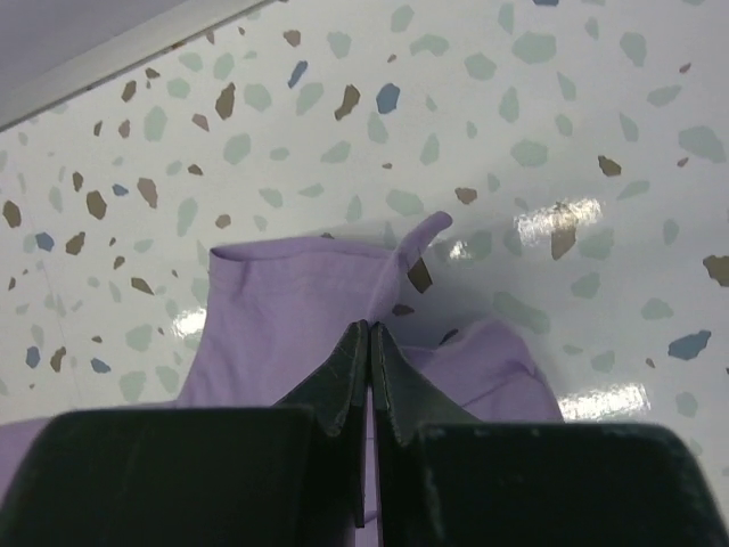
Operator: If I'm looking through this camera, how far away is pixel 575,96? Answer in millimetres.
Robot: Approximately 214mm.
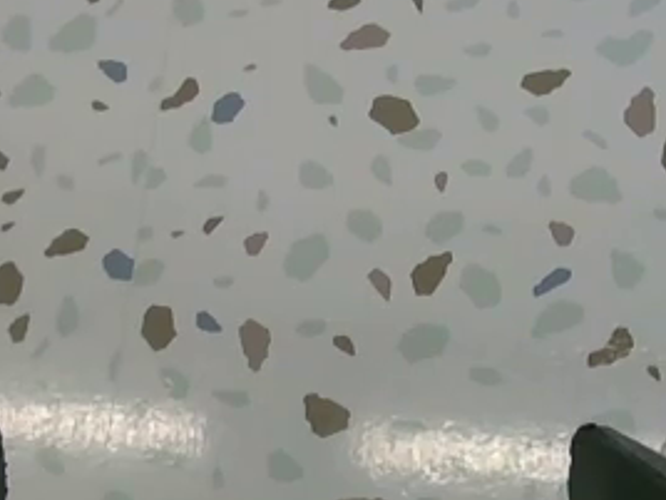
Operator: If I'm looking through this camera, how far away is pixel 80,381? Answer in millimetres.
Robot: Approximately 389mm.
